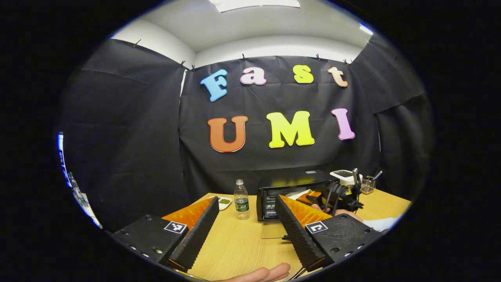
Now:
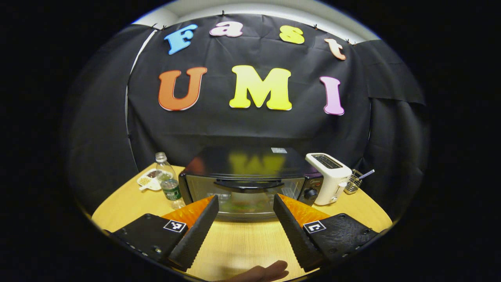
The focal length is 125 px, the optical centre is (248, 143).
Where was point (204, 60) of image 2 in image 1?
[244, 109]
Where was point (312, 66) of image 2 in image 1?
[324, 102]
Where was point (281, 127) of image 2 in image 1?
[309, 157]
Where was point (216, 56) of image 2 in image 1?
[252, 106]
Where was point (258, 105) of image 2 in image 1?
[290, 143]
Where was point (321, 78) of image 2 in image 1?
[332, 111]
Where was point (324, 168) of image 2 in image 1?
[341, 177]
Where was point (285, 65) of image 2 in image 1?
[304, 107]
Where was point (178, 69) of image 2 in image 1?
[223, 117]
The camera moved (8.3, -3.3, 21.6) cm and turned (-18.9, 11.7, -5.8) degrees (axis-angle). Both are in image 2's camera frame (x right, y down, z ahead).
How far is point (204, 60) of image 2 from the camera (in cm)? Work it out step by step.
Match in image 1: (244, 109)
Lens distortion: too large to triangulate
Depth ≈ 52.1 cm
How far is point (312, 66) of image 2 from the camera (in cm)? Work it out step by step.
Match in image 1: (324, 102)
Lens distortion: too large to triangulate
Depth ≈ 55.7 cm
